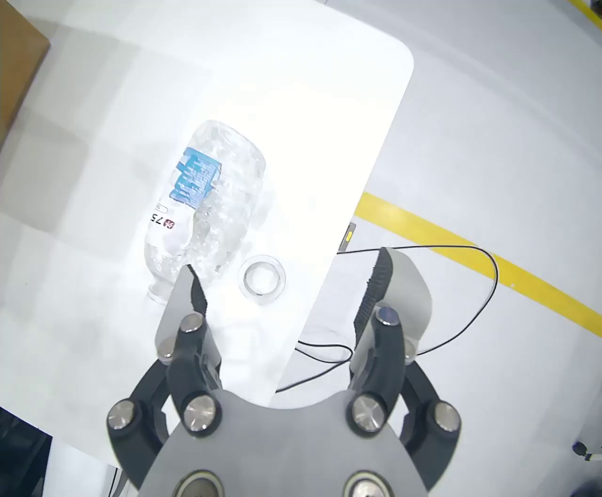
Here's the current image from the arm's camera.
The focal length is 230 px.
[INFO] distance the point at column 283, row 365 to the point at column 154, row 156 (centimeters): 26
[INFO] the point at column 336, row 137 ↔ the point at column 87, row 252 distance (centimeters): 29
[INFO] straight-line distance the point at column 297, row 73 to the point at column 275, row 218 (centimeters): 16
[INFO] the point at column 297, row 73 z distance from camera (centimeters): 24
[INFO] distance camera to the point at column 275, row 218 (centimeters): 24
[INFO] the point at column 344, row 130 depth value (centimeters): 25
